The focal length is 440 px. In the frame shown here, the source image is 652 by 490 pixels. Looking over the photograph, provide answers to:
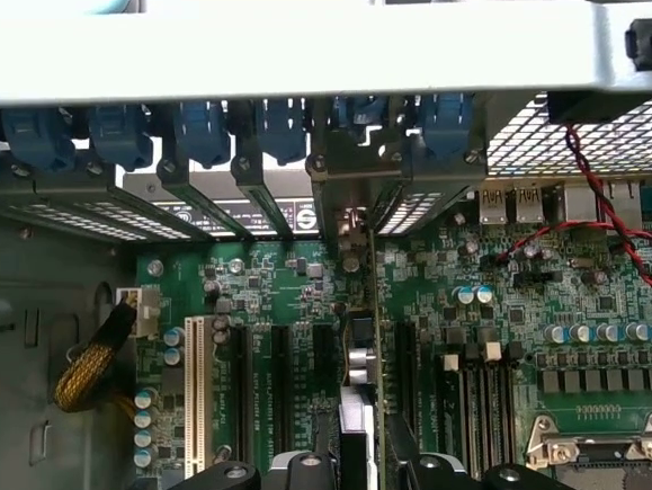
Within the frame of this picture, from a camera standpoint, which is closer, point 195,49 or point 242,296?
point 195,49

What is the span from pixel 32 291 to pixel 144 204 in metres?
0.06

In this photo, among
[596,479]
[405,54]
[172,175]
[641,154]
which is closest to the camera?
[405,54]

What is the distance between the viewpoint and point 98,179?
0.397 ft

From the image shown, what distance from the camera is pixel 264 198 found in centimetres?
14.2

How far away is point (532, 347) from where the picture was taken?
221 millimetres

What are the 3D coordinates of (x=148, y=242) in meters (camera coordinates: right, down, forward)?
(-0.090, -0.001, 0.223)

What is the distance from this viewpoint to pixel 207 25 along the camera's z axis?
7.9cm

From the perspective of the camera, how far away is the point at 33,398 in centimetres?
15.6

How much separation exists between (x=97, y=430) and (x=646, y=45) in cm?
23.2

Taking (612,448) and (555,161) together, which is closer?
(555,161)

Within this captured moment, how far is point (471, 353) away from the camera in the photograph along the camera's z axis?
204 millimetres

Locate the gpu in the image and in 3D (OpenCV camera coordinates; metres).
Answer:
(359, 355), at (0.012, 0.041, 0.162)

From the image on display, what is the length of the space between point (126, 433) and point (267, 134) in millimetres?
181

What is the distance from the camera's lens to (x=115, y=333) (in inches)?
6.48

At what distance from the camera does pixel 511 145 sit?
0.16 metres

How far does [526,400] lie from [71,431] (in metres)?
0.21

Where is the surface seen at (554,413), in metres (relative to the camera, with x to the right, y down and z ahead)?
(0.113, 0.084, 0.215)
